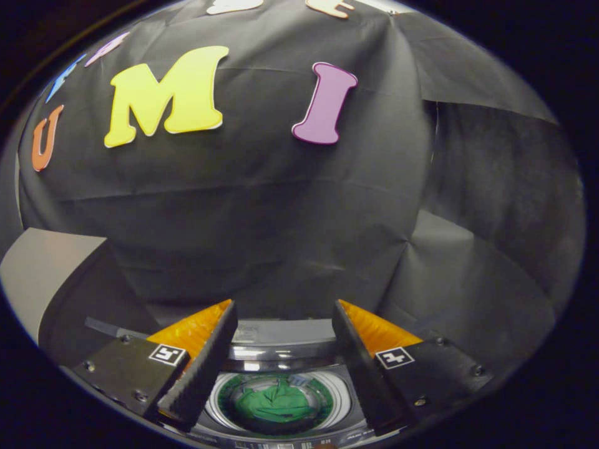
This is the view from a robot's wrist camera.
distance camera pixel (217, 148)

17.7 in.

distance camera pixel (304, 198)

23.6 in.

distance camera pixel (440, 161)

18.4 in.

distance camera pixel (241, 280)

28.9 in.

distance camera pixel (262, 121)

17.3 in.

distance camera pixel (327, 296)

31.1 in.

